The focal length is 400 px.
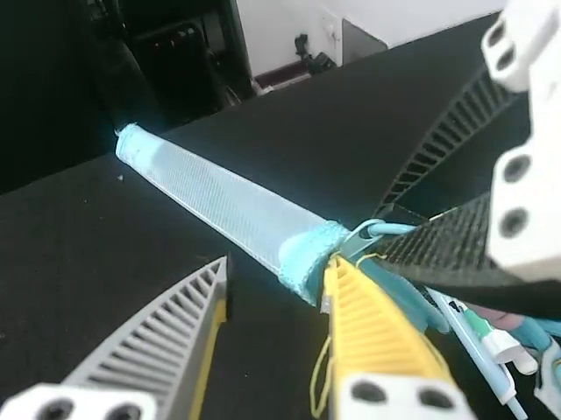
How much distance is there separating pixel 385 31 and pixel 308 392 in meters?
1.252

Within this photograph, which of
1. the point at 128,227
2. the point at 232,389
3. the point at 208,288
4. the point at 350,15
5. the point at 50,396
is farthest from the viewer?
the point at 350,15

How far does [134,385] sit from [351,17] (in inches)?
60.14

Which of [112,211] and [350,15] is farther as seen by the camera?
[350,15]

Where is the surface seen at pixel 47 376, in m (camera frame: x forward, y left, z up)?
(0.300, 0.168, -0.129)

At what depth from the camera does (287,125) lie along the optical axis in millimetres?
477

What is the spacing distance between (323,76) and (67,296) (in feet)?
1.327

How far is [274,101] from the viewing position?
522 millimetres

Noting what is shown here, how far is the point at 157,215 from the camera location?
407 mm

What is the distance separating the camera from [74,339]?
320 mm

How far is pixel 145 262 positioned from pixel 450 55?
44.8 centimetres

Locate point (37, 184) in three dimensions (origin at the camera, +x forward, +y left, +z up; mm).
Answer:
(497, 291, 26)

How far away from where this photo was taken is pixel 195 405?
0.302ft

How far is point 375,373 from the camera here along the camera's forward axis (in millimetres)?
83

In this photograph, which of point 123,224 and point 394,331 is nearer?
point 394,331

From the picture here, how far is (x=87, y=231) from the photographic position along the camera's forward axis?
41.3 cm

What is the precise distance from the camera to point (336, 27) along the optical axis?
152.1 cm

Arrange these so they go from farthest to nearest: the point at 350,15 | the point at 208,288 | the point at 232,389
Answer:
1. the point at 350,15
2. the point at 232,389
3. the point at 208,288

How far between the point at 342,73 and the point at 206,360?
0.497 m

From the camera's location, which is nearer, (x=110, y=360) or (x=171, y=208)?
(x=110, y=360)

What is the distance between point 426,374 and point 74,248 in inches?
15.37

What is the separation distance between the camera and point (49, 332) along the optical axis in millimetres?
331

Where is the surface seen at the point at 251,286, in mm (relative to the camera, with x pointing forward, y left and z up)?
(320, 16, -66)
